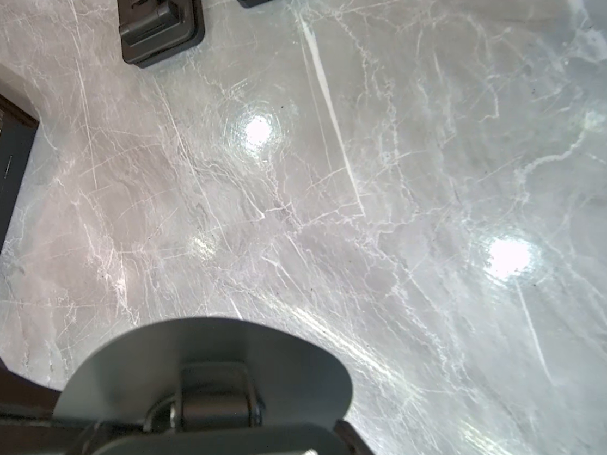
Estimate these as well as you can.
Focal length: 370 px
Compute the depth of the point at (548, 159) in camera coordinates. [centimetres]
23.5
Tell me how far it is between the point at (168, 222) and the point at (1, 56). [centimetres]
28.1
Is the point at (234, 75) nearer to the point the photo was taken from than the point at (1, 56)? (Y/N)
Y
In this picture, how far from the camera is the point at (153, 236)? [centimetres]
29.9
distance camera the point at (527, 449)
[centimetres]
24.1
